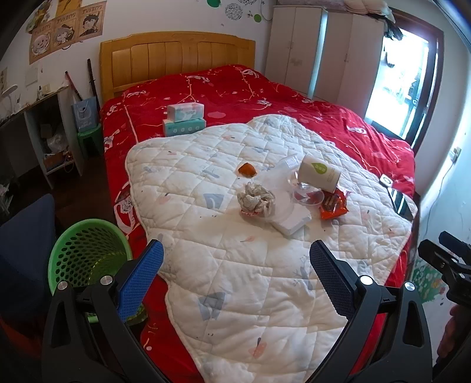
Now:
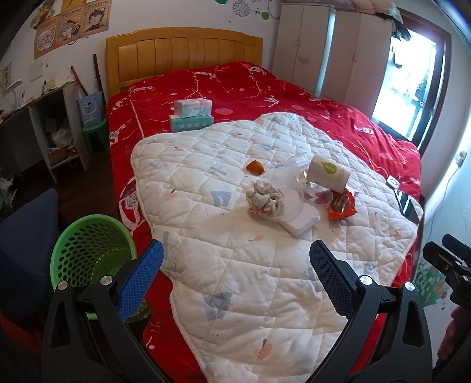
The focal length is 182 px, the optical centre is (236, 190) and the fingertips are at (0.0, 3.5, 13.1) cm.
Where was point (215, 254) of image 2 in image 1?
[208, 255]
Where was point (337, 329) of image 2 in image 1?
[333, 327]
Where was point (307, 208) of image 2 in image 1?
[298, 208]
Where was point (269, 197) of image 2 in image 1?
[260, 198]
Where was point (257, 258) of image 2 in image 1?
[250, 258]
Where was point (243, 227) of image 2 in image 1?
[236, 228]
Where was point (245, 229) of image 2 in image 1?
[237, 230]
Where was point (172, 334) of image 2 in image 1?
[168, 335]
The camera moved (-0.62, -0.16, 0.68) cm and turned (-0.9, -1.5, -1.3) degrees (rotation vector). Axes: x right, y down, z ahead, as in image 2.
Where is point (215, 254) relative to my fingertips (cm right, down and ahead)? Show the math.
Same point in image 1: (208, 255)
Lens distortion: small
With the camera's turn undone = (208, 255) rotated by (0.9, 1.5, 1.3) degrees = (212, 251)
Disparity in x = 212 - 215 = -3 px, too small to triangulate
Depth by eye: about 25.6 cm
Right of the camera: about -3.2 cm
Down from the camera: about 9.4 cm
From the fingertips = (right, down, depth) - fingertips = (-3.2, 9.4, 25.6) - (0.0, 3.5, 13.1) = (-3.2, 5.9, 12.5) cm
Between the fingers? no
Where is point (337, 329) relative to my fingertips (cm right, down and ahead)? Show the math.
Same point in image 1: (333, 327)
Lens distortion: too large to triangulate
Depth by eye: about 16.1 cm
Right of the camera: about 13.5 cm
Down from the camera: about 18.6 cm
From the fingertips = (right, down, depth) - fingertips = (13.5, 18.6, 16.1) - (0.0, 3.5, 13.1) = (13.5, 15.1, 3.0) cm
Between the fingers? no
